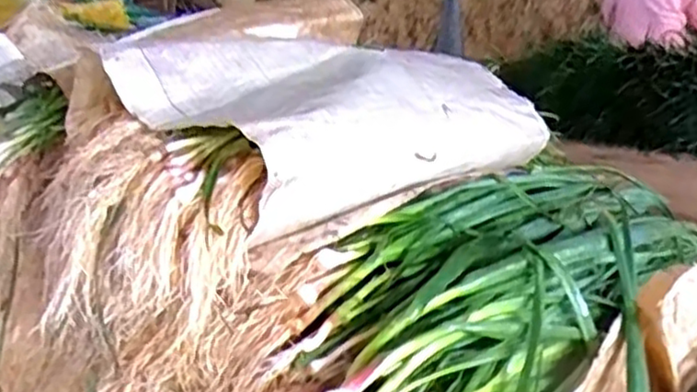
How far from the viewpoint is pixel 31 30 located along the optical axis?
1.285 meters

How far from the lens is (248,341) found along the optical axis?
0.576 meters

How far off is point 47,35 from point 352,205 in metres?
0.925

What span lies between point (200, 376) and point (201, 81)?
0.988 ft

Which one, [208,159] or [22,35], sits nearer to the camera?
[208,159]

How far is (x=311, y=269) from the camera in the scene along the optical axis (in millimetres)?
616

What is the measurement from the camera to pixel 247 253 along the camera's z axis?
0.608 m

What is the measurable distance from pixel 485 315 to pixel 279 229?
0.625 feet

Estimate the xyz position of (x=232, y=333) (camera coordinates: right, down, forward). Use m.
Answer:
(-0.096, 0.114, 0.587)

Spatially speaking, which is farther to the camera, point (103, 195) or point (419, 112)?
point (419, 112)

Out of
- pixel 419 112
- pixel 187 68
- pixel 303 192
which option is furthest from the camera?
pixel 419 112

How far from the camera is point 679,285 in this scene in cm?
61.7

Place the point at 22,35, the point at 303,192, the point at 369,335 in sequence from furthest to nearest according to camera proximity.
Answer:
the point at 22,35, the point at 303,192, the point at 369,335

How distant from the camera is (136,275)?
59.6cm

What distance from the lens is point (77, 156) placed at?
65.9 centimetres

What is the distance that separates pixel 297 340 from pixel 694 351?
0.365 meters

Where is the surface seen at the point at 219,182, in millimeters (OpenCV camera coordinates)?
(-112, -12, 613)

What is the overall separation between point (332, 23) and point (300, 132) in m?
0.538

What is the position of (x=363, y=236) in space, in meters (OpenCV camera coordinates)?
(0.014, 0.038, 0.660)

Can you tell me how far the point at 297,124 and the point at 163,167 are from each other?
0.126m

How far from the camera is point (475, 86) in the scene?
943mm

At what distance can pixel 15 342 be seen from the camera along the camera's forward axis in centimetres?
77.9

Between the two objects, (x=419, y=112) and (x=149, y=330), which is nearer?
(x=149, y=330)
